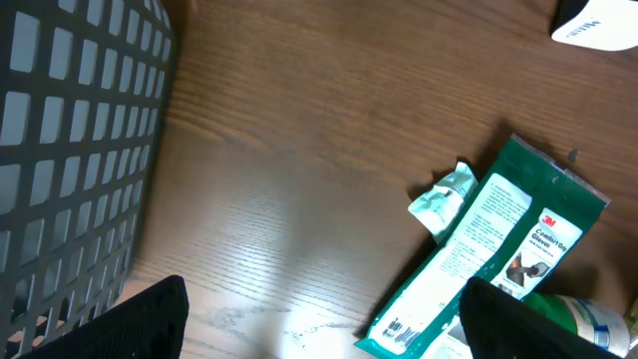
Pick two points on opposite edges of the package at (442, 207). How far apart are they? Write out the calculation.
Real size ≈ 7.4 cm
Endpoints: (423, 224), (474, 180)
Size in the image = sqrt((474 - 423)^2 + (224 - 180)^2) = 67 px
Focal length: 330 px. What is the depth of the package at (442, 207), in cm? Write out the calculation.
Depth = focal length * real size / size in the image = 330 * 7.4 / 67 = 36.4 cm
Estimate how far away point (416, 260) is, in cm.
39.0
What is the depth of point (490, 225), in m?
0.339
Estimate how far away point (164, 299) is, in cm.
8.7
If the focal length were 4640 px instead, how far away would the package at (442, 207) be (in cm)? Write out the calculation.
Depth = focal length * real size / size in the image = 4640 * 7.4 / 67 = 512.5 cm
